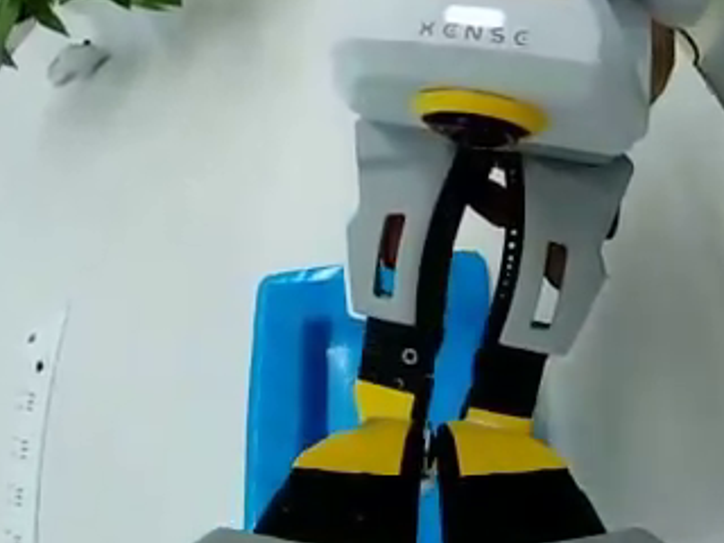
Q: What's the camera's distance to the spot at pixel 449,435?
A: 11.2 cm
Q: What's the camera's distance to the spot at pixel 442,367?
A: 26.1 cm
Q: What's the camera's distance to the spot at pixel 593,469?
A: 21.3 cm
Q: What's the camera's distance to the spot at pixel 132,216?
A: 39.4 cm
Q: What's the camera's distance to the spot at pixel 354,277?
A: 15.6 cm
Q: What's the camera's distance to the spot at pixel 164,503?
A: 26.1 cm
